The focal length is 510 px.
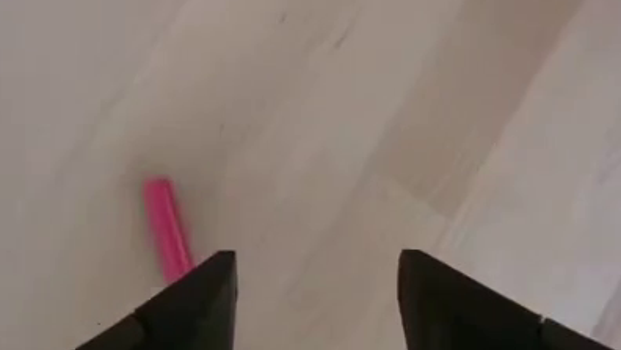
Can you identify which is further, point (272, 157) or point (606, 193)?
point (606, 193)

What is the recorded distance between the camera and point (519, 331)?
0.072 meters

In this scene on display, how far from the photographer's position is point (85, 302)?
0.584 ft

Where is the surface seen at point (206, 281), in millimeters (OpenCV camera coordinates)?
(-18, 18, 84)

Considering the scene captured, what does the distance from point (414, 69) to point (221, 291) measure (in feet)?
0.537

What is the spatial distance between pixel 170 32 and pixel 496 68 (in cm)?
14.3

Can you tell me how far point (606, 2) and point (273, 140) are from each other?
17.5cm

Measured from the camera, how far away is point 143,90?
18.3cm

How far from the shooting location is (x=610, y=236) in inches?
10.27

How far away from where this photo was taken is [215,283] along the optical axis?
83 mm

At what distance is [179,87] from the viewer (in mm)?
188

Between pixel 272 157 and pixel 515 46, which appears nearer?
pixel 272 157

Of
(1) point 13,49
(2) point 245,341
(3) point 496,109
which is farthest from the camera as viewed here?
(3) point 496,109

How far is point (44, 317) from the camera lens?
173 mm

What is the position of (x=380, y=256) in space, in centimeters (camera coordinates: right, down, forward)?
(2.9, 3.5, 21.9)

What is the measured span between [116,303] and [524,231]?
7.15 inches

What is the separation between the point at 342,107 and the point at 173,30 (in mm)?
73

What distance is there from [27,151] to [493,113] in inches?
7.59

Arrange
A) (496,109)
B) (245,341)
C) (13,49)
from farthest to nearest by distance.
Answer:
1. (496,109)
2. (245,341)
3. (13,49)

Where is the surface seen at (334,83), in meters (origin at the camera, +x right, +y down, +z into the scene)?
(0.009, -0.037, 0.209)

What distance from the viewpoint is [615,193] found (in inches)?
10.26

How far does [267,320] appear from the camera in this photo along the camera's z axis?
0.202 meters
